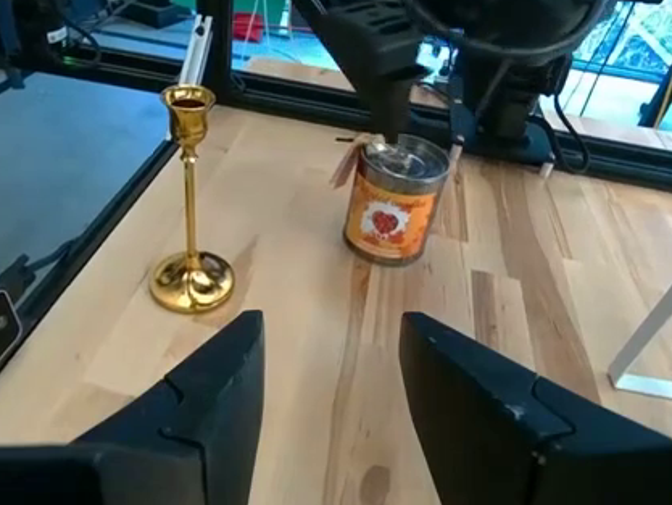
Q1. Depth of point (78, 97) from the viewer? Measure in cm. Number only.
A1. 234.2

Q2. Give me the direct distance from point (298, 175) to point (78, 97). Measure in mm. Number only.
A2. 2233

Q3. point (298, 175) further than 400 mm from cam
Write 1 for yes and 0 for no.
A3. 1

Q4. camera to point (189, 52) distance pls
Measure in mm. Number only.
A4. 585

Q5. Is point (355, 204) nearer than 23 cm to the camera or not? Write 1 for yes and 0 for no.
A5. 0

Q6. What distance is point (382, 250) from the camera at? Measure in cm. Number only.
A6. 45.6

